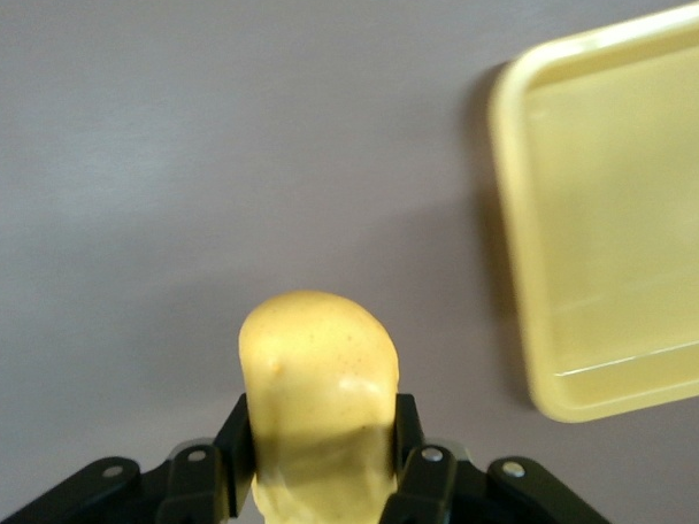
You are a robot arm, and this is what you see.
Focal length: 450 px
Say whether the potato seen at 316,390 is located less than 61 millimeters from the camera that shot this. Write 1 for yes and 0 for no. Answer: 0
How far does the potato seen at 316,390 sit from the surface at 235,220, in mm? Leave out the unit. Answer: 199
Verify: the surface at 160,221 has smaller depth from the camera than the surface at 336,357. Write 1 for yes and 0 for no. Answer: 0
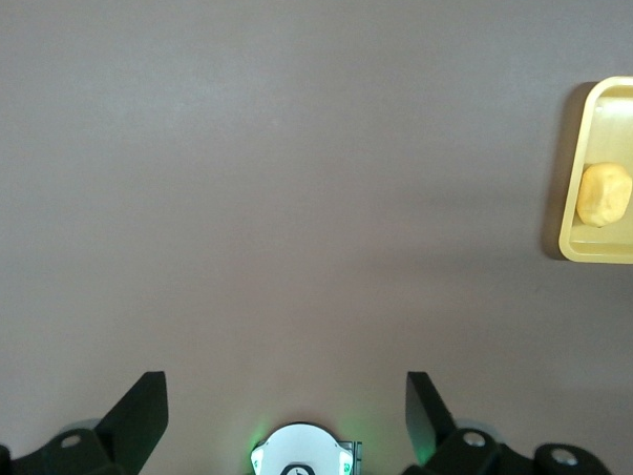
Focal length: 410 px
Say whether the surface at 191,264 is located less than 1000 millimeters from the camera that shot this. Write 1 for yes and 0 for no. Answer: 1
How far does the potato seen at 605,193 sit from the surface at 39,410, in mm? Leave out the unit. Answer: 1017
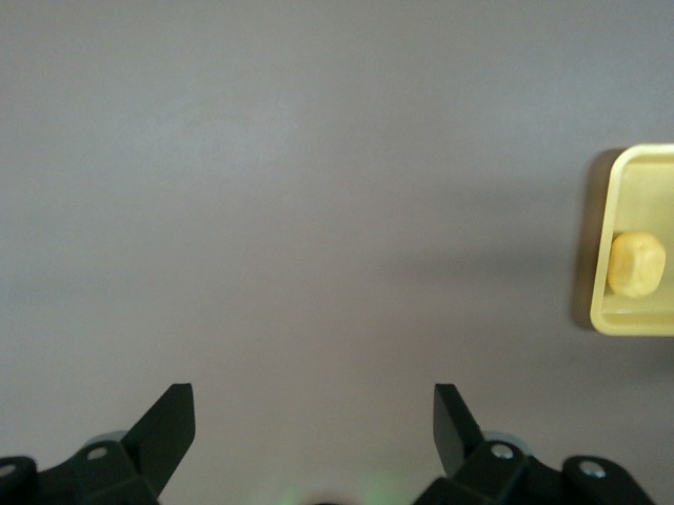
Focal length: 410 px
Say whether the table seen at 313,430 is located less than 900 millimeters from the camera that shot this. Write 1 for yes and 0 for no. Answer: 1
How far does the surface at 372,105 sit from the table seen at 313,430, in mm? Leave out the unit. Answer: 504
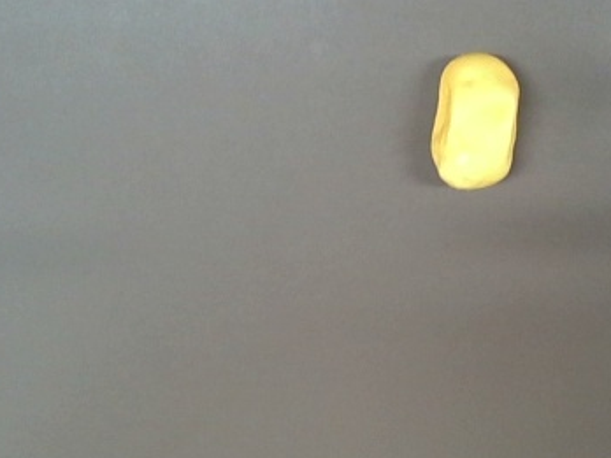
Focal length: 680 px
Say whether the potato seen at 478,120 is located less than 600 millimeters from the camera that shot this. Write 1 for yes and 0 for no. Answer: 1
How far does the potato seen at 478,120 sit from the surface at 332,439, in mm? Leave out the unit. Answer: 307
